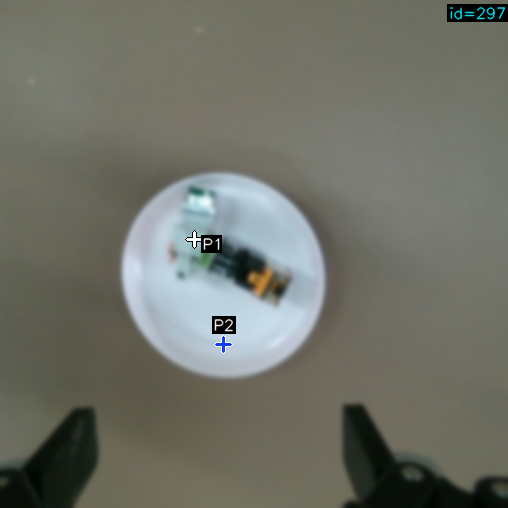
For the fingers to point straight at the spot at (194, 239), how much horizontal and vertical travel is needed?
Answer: Shift 3.2 cm to the left and 5.6 cm up.
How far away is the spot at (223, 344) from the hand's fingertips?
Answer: About 23.6 cm.
